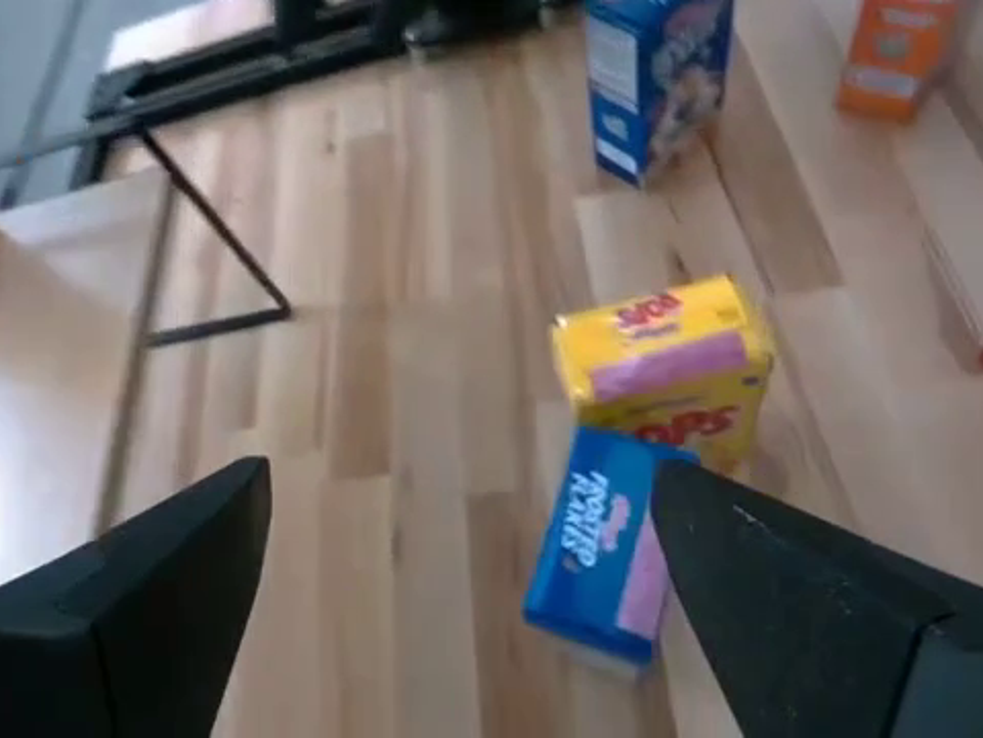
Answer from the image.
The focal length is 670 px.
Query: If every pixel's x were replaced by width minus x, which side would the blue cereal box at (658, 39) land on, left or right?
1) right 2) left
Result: 2)
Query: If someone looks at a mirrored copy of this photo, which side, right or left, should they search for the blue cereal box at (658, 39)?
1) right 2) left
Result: 2)
